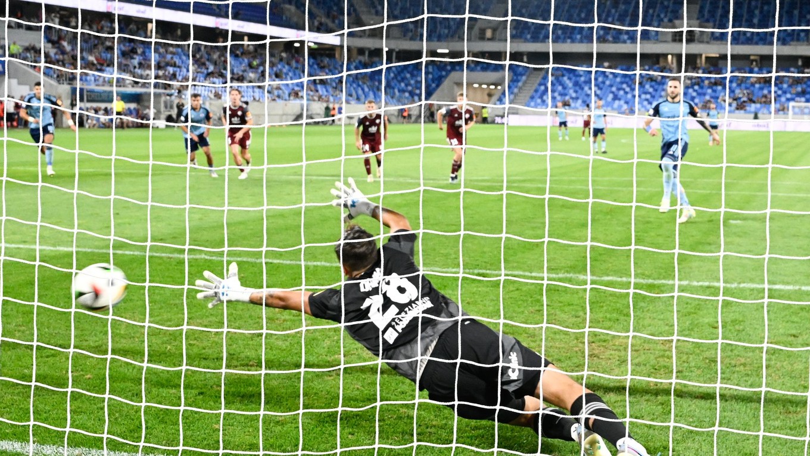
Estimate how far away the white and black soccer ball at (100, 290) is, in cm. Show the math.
Endpoints: (73, 284), (127, 284)
Real span ~ 31.3 cm
Span in pixels = 127 - 73 = 54 px
Focal length ~ 840 px
Distance from the camera = focal length * real span / span in pixels = 840 * 31.3 / 54 = 486.9 cm
